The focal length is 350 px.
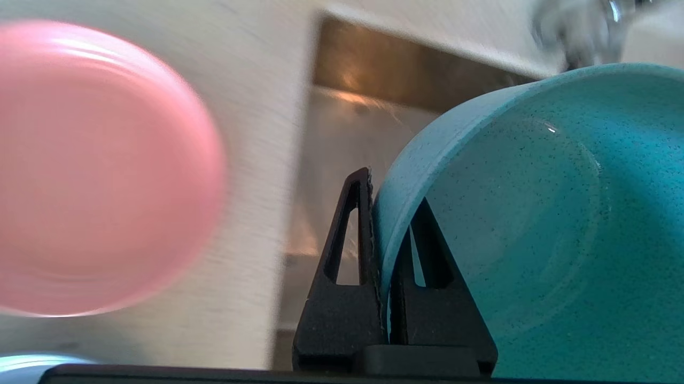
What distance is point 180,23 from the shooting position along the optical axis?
29.1cm

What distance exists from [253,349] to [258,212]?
123mm

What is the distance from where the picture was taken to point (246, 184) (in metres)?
0.307

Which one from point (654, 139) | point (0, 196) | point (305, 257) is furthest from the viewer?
point (305, 257)

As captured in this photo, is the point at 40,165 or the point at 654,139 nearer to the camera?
the point at 654,139

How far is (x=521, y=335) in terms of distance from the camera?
0.515ft

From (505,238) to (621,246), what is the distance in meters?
0.050

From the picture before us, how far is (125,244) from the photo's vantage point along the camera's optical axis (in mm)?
272

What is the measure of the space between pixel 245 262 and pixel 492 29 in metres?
0.373

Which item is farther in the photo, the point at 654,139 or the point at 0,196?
the point at 0,196

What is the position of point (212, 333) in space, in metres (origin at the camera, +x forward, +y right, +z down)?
(0.299, -0.112, 0.118)

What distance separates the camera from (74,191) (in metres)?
0.261

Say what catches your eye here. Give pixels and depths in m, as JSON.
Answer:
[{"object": "teal bowl", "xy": [534, 229], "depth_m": 0.159}, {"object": "pink plate", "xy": [96, 170], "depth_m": 0.268}]

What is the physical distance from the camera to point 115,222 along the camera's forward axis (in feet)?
0.892

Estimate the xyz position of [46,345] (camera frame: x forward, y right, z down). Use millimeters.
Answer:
(260, -224, 112)

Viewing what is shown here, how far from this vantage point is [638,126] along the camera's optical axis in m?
0.127

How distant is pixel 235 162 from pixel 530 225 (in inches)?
9.24

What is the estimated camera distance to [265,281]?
12.33 inches
